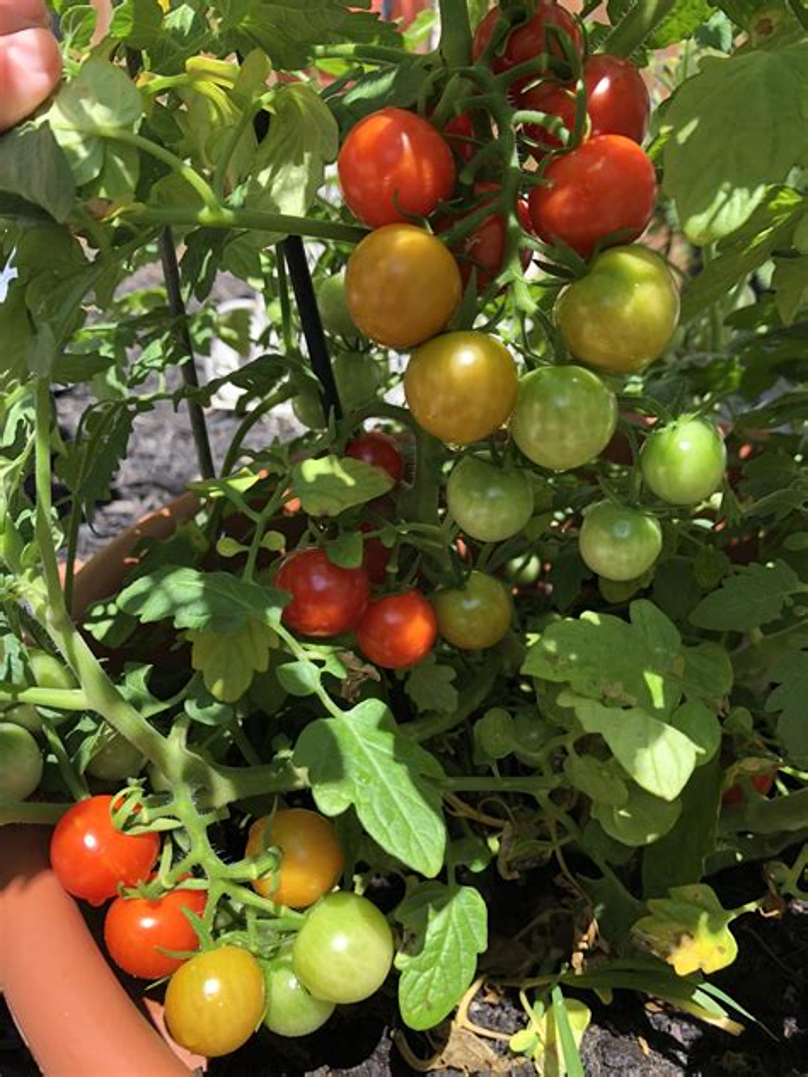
- How far does the camera sit from the green leaf at (377,783) (mm)? Return JSON.
- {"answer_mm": 382}
- To pick up the unripe tomato at (619,311), how wide is it across (mm)? Return JSON.
- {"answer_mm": 30}
- To pick up the green leaf at (377,783), how wide is it across (mm)? Return JSON.
- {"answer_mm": 28}
- the cluster of tomatoes at (229,967) how wide
(Unit: mm) Return JSON.
- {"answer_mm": 89}
- Tell me how far into the scene the unripe tomato at (619,311) sits, measured from the camera. (Unit: mm) Return JSON.
- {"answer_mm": 357}
- The unripe tomato at (619,311) and the green leaf at (377,783): distance (mm)? Return JSON.
- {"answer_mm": 127}
